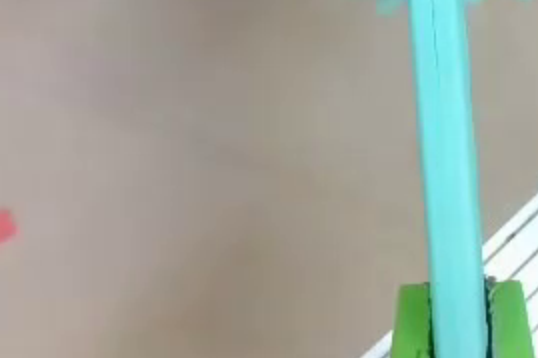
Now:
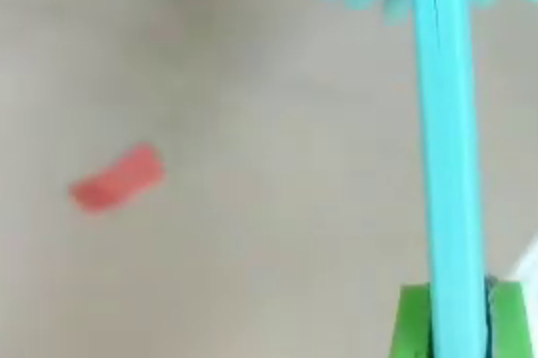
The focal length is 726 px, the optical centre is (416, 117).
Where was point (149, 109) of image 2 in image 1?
[7, 177]
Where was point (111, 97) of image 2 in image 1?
out of view
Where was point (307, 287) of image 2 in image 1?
[133, 347]
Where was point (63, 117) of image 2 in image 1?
out of view
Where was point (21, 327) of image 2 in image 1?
out of view
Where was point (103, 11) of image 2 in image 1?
out of view
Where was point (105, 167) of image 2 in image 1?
out of view
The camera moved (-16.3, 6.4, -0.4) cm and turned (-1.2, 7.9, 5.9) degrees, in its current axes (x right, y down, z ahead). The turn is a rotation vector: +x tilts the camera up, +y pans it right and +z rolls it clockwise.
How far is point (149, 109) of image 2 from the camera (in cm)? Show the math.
Same point in image 1: (7, 177)
Lens distortion: too large to triangulate
Depth by eye ≈ 37.4 cm
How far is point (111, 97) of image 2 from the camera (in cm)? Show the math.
Same point in image 1: out of view, so can't triangulate
Depth by eye ≈ 36.5 cm
